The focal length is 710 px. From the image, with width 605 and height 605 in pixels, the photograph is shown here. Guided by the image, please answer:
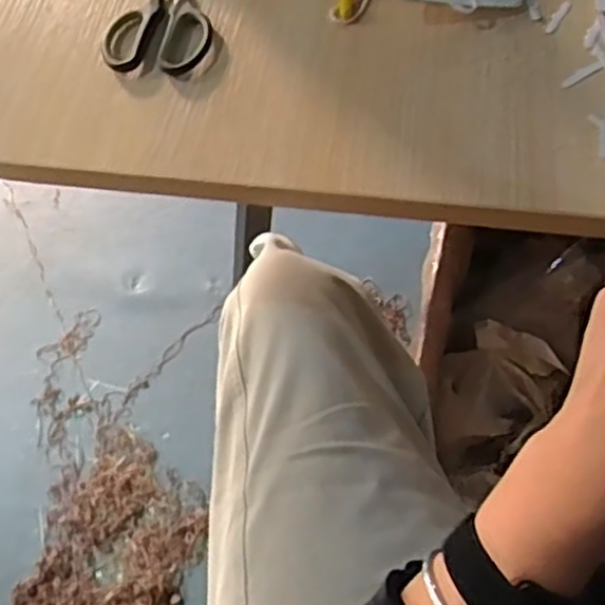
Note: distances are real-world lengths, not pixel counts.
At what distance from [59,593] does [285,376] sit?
0.718 m

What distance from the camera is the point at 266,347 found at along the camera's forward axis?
0.613 meters

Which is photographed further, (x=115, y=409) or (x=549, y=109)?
(x=115, y=409)

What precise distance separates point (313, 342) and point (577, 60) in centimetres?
30.1

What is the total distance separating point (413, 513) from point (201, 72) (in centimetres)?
36.0

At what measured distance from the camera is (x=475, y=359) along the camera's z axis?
0.943 m

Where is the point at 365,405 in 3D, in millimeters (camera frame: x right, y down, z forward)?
(52, 82, 590)

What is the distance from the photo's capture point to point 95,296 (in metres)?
1.304

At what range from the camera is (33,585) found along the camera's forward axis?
3.685 ft

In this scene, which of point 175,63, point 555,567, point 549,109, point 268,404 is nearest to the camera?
point 555,567

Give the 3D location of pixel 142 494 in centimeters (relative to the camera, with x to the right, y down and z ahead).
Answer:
(-24.5, 29.2, 115.6)

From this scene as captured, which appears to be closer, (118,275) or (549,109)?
(549,109)

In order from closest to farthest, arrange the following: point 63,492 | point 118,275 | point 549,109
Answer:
point 549,109 < point 63,492 < point 118,275

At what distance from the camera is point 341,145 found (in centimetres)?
46.2

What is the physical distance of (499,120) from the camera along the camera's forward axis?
45.3 centimetres

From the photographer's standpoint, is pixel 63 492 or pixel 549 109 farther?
pixel 63 492

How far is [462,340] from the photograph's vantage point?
0.977 m

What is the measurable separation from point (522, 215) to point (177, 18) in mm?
288

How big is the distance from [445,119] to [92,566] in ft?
3.044

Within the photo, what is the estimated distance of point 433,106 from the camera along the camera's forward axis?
46.3 centimetres

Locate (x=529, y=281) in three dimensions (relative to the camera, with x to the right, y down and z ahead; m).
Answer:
(0.333, -0.032, 1.029)

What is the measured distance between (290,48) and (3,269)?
1018 millimetres

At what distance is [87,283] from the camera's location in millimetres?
1316
